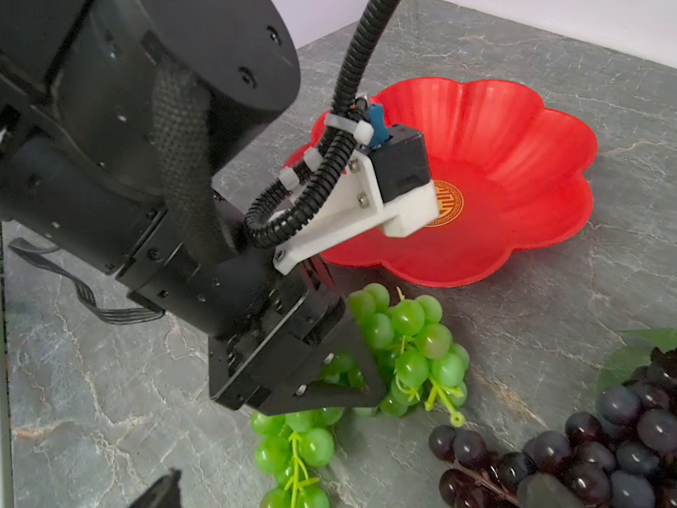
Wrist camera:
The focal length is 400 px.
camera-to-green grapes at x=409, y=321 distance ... 22.9 cm
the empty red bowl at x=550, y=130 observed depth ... 34.1 cm
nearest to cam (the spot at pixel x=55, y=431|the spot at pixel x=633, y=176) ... The spot at pixel x=55, y=431
